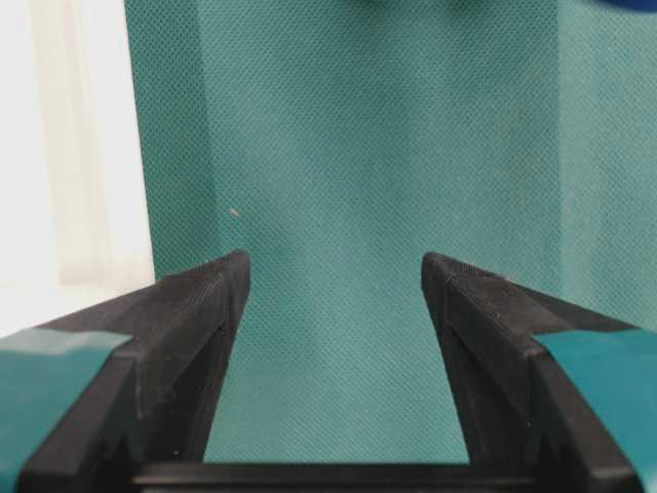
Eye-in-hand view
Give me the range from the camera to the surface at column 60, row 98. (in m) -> roughly 0.204 m
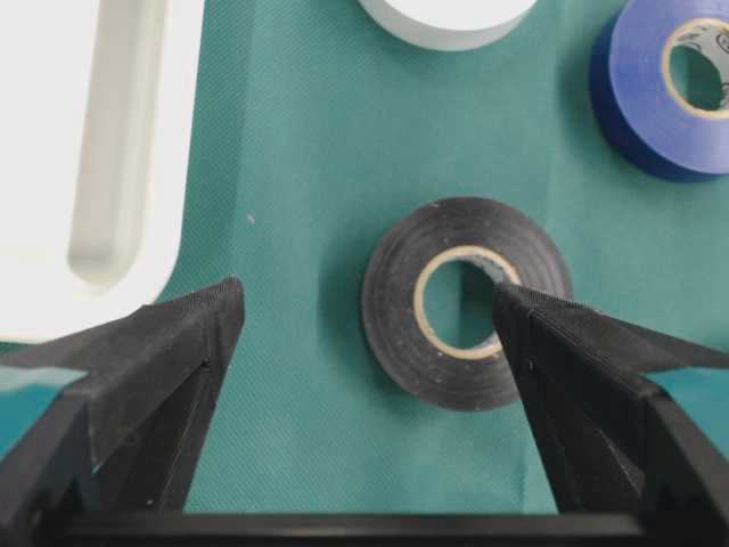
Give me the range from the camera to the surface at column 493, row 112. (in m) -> roughly 0.263 m
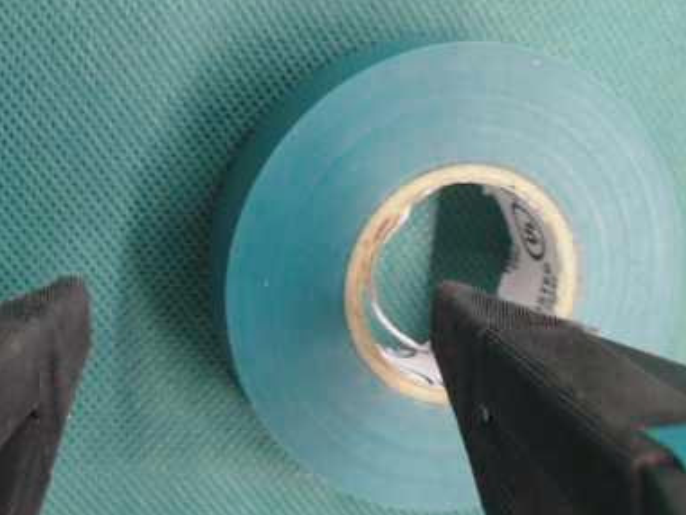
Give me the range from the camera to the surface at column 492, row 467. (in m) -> roughly 0.142 m
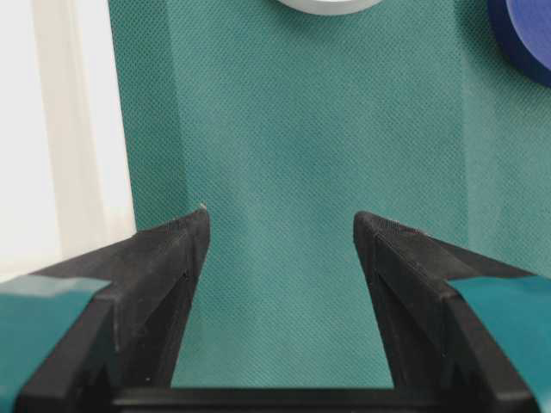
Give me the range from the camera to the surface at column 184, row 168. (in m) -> roughly 0.217 m
